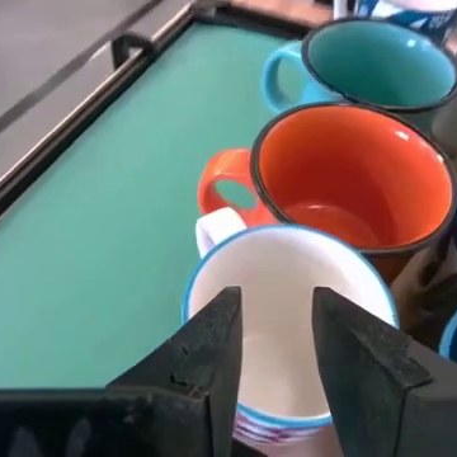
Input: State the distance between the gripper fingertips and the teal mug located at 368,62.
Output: 0.292 metres
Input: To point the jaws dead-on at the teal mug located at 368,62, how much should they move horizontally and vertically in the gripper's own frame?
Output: 0.094 metres to the right; 0.072 metres up
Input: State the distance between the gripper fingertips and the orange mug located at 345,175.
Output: 0.197 metres
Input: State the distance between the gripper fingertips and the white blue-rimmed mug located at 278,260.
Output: 0.074 metres
